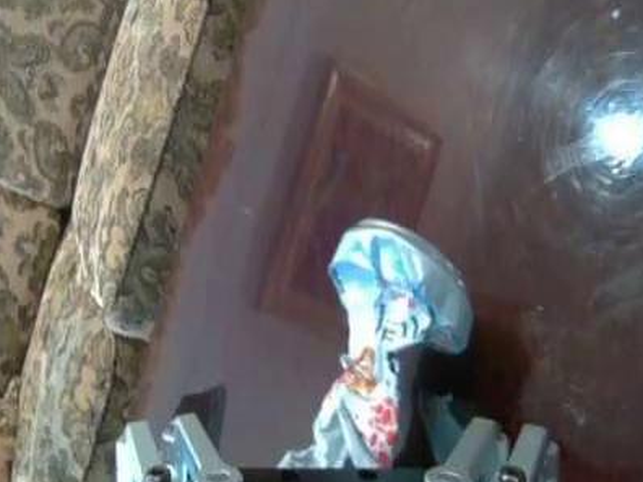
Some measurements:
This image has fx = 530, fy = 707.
The spot at (572, 2) and the spot at (234, 4): which is further from the camera?
the spot at (234, 4)
Which has the lower depth value, the spot at (573, 383) or the spot at (518, 135)?
the spot at (573, 383)
distance from camera to the spot at (223, 15) in meters?
0.796 m
Measure the spot at (551, 148) to the spot at (518, 135), straight line. In meters, please.
0.015 m
Tell me: the spot at (207, 85) or the spot at (551, 148), which is nearer the camera?
the spot at (551, 148)
How far apart are the spot at (207, 85) and the spot at (573, 383) in real space, point to point in meters?
0.718 m
